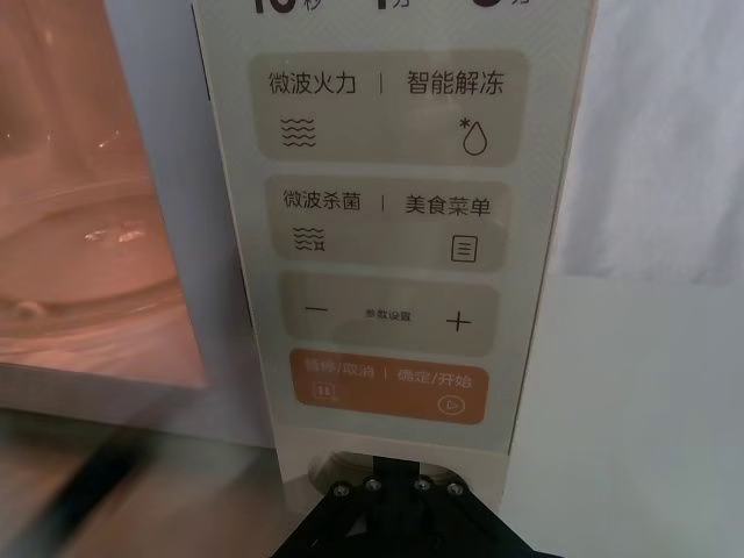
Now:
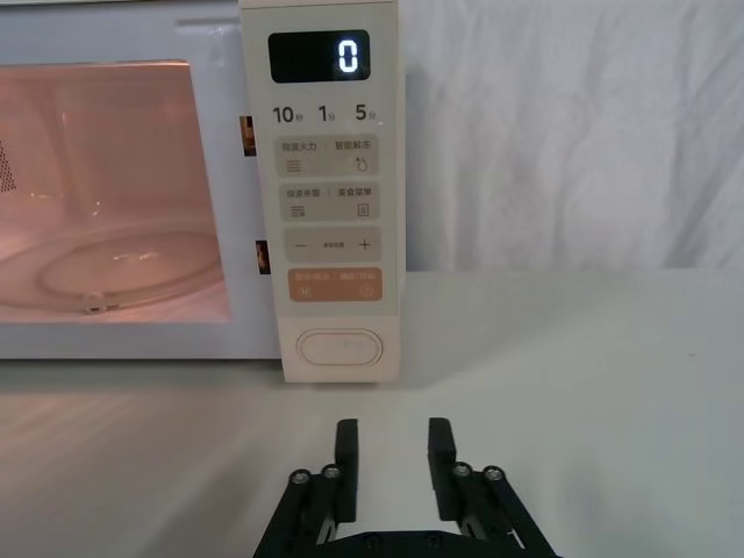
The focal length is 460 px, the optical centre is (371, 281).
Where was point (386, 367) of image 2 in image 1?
hidden
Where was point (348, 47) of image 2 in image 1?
out of view
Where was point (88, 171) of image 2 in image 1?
[83, 107]
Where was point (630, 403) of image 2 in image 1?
out of view
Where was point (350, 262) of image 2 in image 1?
[422, 351]
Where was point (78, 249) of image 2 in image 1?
[54, 216]
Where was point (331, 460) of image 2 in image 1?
out of view
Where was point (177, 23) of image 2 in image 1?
out of view
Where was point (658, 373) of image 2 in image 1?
out of view
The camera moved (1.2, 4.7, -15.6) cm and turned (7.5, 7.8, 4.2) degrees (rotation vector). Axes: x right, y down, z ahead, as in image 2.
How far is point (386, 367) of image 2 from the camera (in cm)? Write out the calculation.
Same point in image 1: hidden, so can't triangulate
Depth by eye ≈ 31.2 cm
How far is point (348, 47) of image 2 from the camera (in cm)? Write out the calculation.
Same point in image 1: out of view, so can't triangulate
Depth by eye ≈ 23.3 cm
